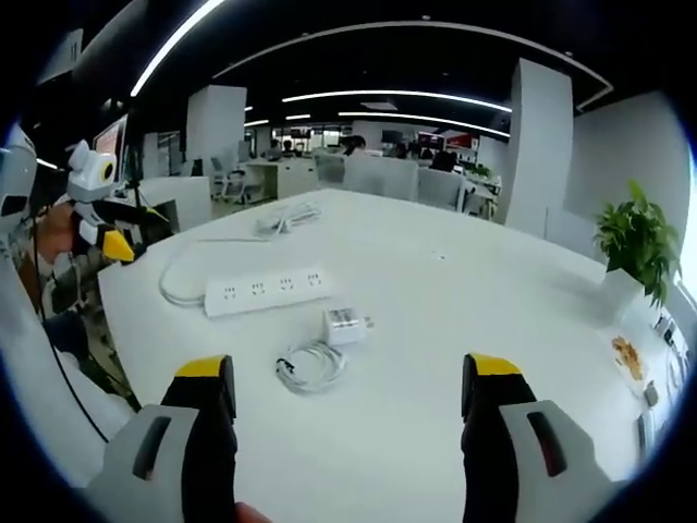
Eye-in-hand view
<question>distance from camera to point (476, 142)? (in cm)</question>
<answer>407.4</answer>
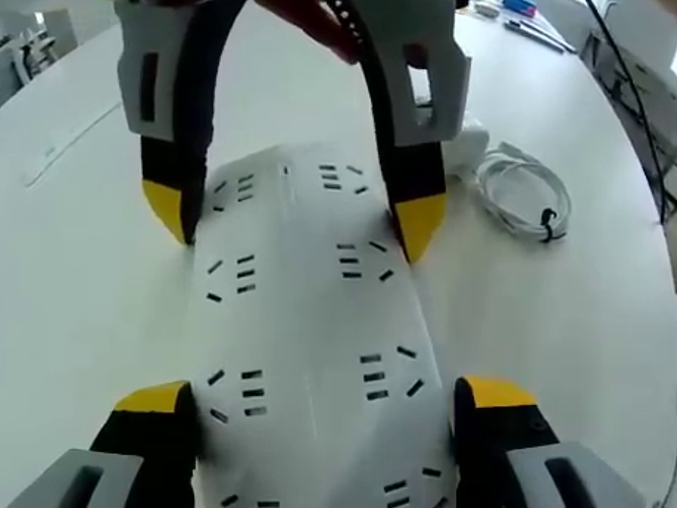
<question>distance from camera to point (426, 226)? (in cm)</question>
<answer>12.3</answer>
